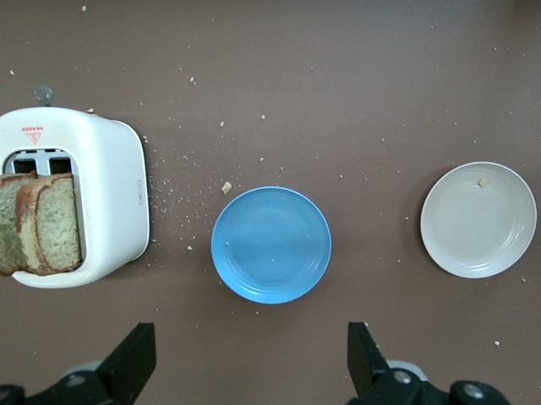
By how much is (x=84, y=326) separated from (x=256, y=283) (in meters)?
0.316

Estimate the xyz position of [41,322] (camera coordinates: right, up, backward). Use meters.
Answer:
(-0.407, -0.205, -0.571)

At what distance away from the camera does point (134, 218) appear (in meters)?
0.486

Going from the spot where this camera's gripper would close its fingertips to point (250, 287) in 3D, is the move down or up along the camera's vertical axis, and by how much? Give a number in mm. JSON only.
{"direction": "down", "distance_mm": 76}

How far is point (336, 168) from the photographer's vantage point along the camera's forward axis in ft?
1.811

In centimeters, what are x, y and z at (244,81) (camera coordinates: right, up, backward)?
(-4.7, 20.4, -53.4)

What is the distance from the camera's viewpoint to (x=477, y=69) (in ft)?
1.768

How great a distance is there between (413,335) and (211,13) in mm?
649

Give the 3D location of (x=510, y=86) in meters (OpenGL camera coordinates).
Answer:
(0.397, 0.200, -0.542)

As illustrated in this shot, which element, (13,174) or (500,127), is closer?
(13,174)

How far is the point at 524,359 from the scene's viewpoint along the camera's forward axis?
1.940ft

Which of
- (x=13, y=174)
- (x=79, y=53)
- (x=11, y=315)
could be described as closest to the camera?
(x=13, y=174)

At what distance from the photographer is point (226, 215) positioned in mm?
540

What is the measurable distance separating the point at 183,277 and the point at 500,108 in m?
0.610

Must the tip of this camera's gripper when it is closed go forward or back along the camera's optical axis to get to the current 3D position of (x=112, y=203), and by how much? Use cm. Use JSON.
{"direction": "forward", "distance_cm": 25.3}

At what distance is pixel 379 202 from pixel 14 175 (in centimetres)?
51.3

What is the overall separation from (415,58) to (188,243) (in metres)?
0.488

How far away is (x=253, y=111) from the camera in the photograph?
0.539 metres

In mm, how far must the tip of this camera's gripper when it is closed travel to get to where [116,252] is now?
332

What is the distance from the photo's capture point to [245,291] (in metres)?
0.551

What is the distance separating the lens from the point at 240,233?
55.3cm

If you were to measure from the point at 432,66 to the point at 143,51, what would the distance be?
47.4 centimetres

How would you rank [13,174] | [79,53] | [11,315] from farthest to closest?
[11,315] > [79,53] > [13,174]

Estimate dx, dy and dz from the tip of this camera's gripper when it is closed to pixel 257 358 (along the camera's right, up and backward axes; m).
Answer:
(-0.018, -0.211, -0.420)

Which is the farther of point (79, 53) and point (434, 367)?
point (434, 367)

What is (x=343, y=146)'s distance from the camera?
548mm
